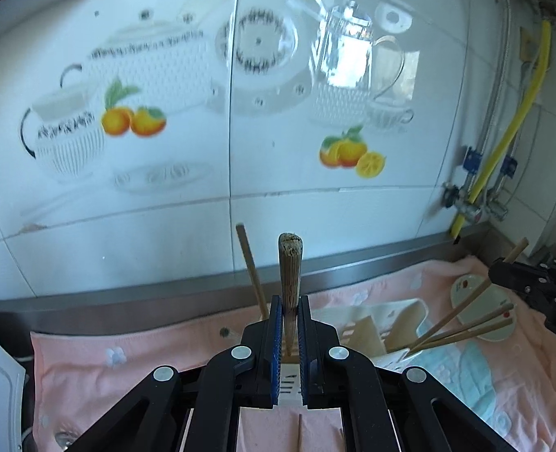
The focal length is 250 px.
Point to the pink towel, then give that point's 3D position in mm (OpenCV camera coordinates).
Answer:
(124, 351), at (-230, 181, 287)

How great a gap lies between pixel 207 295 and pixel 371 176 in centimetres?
26.3

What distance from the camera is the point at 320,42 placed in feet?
0.65

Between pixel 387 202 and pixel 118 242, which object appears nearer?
pixel 118 242

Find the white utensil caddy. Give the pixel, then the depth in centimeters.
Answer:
(394, 358), 21.7 centimeters

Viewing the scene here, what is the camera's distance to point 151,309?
286mm

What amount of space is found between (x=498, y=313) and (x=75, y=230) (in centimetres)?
45.8

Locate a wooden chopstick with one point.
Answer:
(290, 270)

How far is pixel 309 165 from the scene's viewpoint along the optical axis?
0.903 ft

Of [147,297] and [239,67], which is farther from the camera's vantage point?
[147,297]

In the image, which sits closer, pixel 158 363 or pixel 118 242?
pixel 118 242

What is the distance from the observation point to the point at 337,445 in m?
0.22

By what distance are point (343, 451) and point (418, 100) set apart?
46.5 centimetres

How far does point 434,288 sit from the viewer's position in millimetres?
439

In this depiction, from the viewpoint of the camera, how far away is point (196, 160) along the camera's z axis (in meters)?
0.23

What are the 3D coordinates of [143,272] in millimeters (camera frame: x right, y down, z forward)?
(-171, 56, 283)

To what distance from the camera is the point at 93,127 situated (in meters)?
0.17

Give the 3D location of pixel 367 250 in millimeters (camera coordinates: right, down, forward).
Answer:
(143, 38, 384)

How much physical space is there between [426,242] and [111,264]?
509mm

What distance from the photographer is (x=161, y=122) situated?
20.1cm
